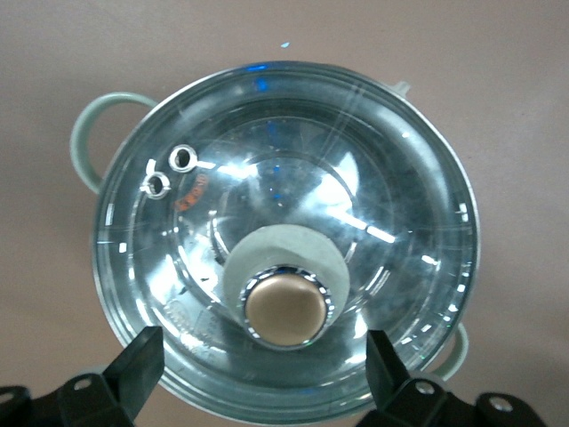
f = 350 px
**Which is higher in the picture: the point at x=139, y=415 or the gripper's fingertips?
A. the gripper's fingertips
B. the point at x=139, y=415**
A.

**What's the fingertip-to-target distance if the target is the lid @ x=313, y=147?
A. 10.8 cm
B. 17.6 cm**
B.

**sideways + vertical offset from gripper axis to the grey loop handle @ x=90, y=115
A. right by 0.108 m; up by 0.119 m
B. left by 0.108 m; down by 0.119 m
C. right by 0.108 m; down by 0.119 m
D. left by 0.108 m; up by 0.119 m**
D.

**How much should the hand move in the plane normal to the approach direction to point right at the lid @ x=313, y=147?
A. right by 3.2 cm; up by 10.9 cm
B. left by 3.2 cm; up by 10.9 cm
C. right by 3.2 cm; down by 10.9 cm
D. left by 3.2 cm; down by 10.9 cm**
A.

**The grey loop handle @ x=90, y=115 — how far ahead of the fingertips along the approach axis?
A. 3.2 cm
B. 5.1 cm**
B.

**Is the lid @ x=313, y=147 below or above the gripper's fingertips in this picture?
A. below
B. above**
B.

